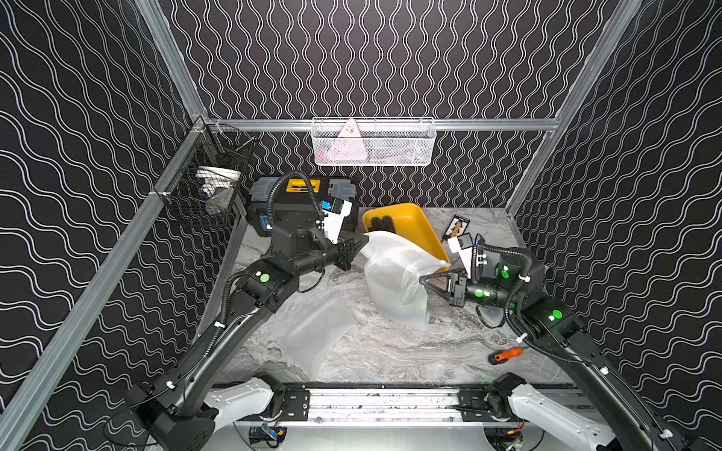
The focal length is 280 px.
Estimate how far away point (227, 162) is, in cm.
94.8
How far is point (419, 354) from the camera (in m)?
0.850
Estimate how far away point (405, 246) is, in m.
0.687
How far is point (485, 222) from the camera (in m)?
1.192
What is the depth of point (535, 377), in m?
0.816
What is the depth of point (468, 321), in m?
0.916
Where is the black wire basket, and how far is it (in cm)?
(205, 183), 88.3 cm
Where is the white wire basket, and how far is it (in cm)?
(338, 141), 90.5 cm
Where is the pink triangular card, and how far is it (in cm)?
(348, 145), 88.0 cm
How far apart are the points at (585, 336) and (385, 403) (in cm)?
52.3
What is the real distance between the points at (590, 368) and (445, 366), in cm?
44.8
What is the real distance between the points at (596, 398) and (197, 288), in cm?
104.2
